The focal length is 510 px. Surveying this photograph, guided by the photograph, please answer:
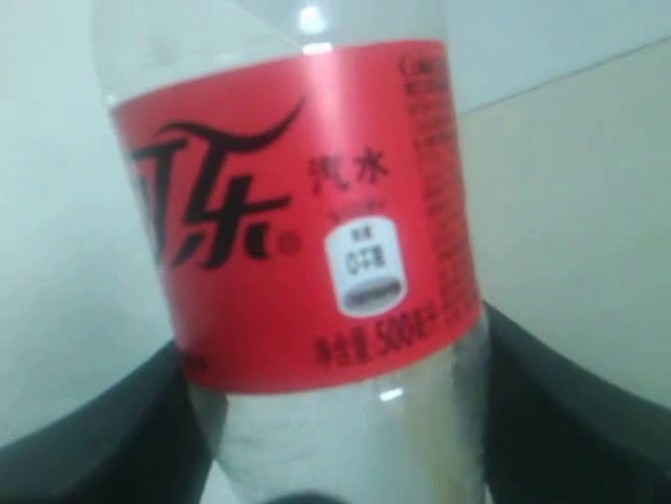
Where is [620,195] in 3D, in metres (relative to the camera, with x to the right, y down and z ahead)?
(0.265, -0.030, 0.481)

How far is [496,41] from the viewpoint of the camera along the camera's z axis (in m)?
0.512

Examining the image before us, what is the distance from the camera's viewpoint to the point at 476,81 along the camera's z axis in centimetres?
58.5

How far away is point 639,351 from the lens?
429 mm

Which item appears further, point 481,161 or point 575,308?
point 481,161

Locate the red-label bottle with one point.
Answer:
(315, 240)

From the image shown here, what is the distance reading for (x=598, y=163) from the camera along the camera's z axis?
1.666 feet

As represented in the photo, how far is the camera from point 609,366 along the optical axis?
0.442 metres

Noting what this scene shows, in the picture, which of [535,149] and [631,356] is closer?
[631,356]

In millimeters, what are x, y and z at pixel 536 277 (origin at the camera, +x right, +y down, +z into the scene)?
(203, 49, 519)

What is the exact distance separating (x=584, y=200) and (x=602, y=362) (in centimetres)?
15.5

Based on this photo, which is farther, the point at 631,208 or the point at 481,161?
the point at 481,161

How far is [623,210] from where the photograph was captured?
1.560 feet

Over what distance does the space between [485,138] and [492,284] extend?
185 millimetres

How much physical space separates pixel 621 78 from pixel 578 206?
134 millimetres

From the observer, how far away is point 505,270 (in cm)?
54.9

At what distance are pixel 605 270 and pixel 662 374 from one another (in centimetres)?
9.8

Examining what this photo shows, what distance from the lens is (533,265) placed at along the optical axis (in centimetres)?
52.7
